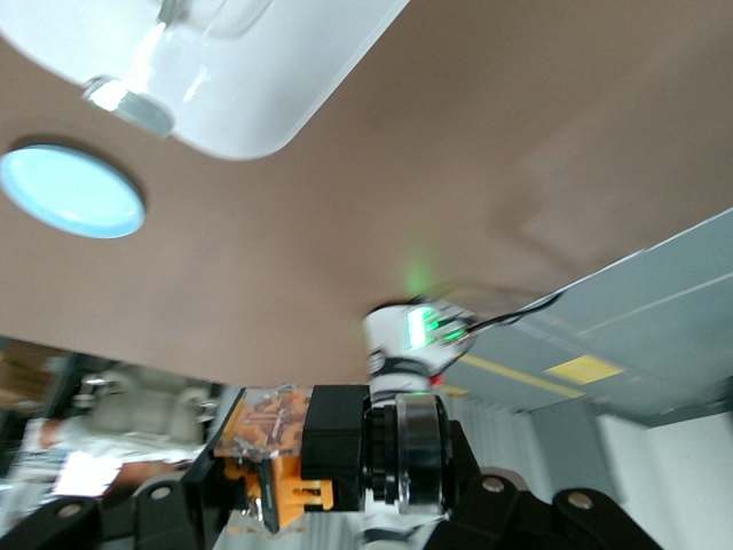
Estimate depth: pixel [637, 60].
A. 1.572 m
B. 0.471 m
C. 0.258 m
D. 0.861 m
B
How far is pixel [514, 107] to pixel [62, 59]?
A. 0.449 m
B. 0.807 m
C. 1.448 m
A
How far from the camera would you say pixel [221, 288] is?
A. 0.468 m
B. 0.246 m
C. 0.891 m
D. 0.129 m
C
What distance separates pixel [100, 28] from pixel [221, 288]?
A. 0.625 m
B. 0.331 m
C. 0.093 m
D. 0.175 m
A
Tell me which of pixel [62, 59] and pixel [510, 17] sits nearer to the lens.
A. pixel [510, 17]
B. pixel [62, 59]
B
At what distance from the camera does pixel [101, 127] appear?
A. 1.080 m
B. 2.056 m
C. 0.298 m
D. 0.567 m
D
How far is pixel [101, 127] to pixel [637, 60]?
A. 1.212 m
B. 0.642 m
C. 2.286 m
B
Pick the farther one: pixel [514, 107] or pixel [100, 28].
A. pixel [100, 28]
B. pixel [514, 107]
B
